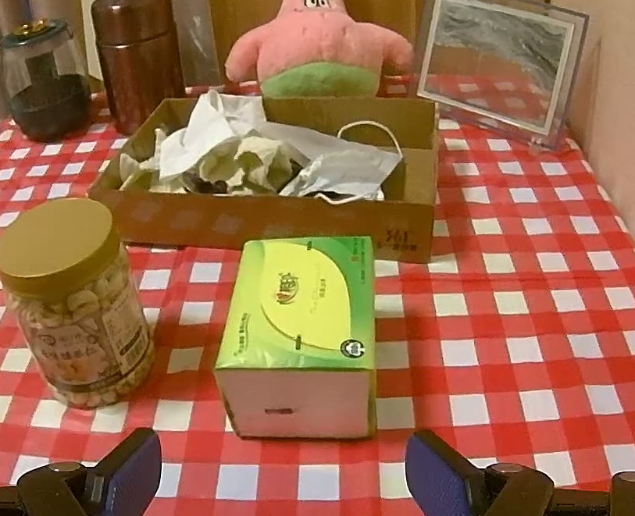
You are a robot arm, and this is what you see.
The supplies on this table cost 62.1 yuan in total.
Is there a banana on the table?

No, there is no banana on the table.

what's the real distance the face mask at column 352, row 167 to the shallow cardboard box at column 418, row 222

7.8 cm.

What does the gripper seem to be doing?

It seems to be getting ready to pick up the green and white pack in front of it.

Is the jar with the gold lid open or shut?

The jar is shut, with its lid on.

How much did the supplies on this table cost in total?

They cost 62.1 yuan in total.

